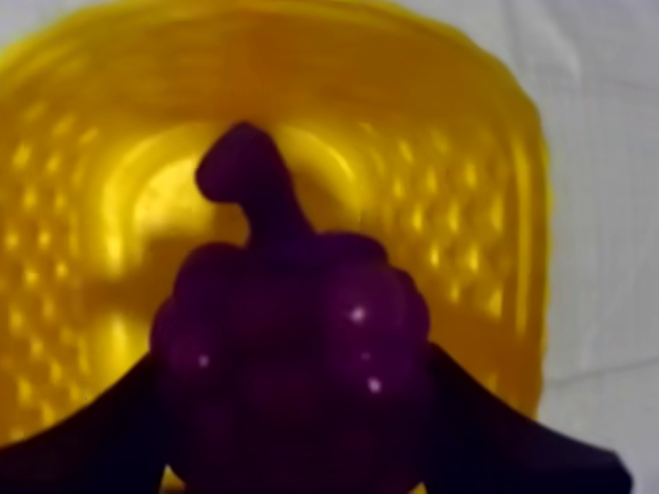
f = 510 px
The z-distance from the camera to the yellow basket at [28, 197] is 0.152 metres.
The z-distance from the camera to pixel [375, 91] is 0.184 metres.
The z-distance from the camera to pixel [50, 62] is 0.121 metres.
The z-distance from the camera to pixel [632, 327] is 0.264 metres.
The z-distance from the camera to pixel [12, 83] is 0.119 metres.
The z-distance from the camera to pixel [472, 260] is 0.181 metres.
